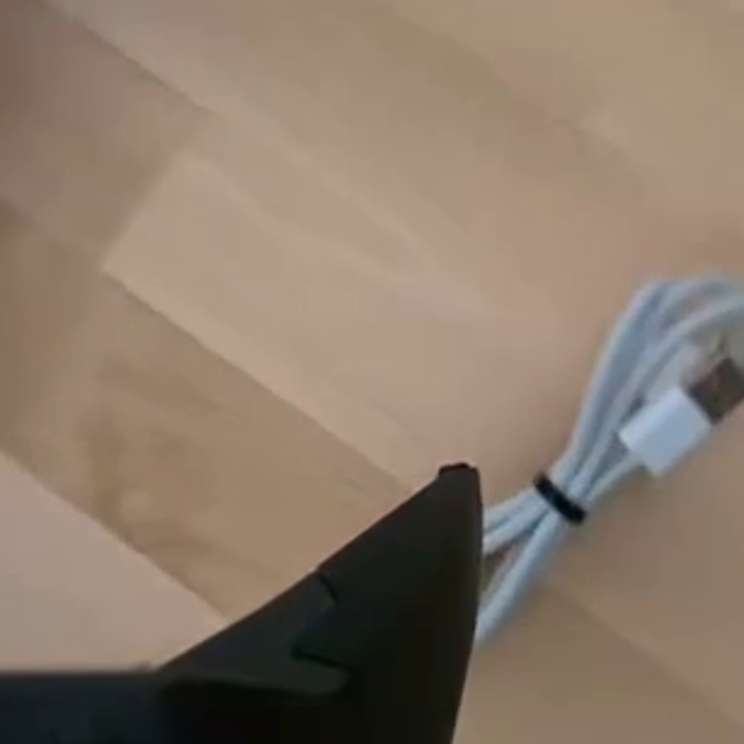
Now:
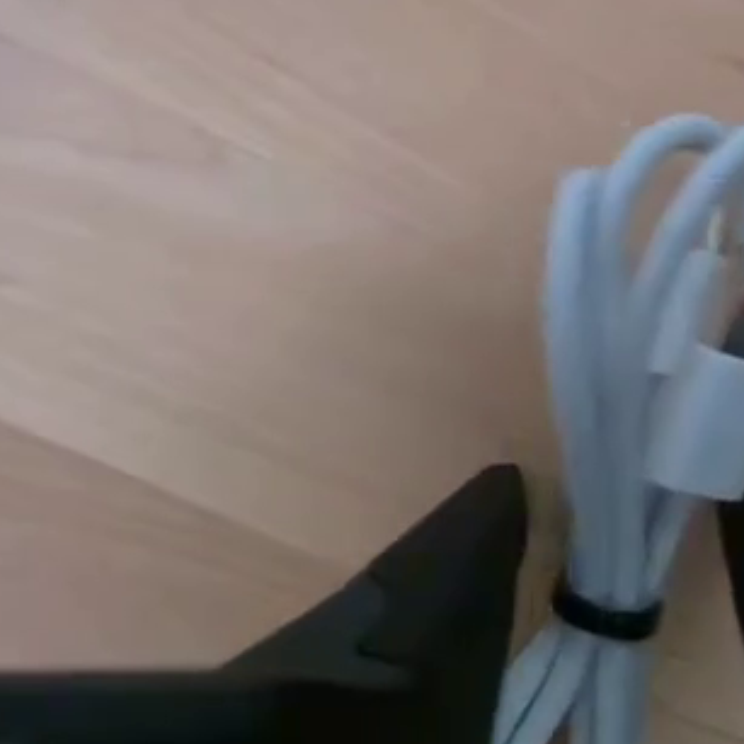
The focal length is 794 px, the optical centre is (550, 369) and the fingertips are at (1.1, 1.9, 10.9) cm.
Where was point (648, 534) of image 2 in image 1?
[602, 467]
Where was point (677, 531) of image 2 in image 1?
[617, 475]
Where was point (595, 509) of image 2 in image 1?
[583, 440]
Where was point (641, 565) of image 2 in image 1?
[589, 481]
